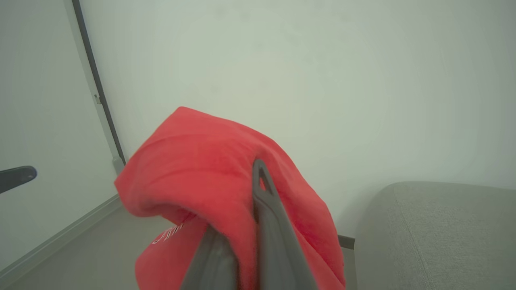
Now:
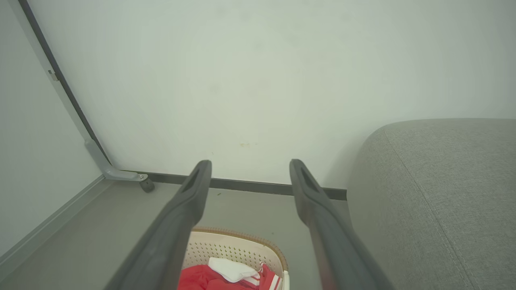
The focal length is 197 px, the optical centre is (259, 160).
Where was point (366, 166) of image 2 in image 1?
[373, 222]
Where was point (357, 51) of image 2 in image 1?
[371, 112]
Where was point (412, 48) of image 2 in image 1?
[423, 115]
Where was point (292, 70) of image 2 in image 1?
[310, 122]
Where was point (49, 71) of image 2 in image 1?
[95, 95]
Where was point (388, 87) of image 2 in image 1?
[400, 147]
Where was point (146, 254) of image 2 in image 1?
on the gripper
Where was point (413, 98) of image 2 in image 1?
[424, 160]
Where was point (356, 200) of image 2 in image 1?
[362, 254]
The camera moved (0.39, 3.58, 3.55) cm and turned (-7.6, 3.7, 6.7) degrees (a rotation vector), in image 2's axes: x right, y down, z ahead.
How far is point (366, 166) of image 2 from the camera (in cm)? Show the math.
In image 1: (373, 222)
Lens distortion: small
With the camera's turn undone = (373, 222) rotated by (7.6, -3.7, -6.7) degrees = (358, 181)
Parallax in y = 181 - 166 = 15 px
Pixels from centre = 181 - 160 = 21 px
Depth = (focal length × move down - pixels from centre × move ahead) / parallax = (197 × 3.58 - 21 × 3.55) / 15 = (705.26 - 74.55) / 15 = 630.71 / 15 = 42.0 cm
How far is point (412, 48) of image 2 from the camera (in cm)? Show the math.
In image 1: (423, 115)
Lens distortion: too large to triangulate
Depth ≈ 39.4 cm
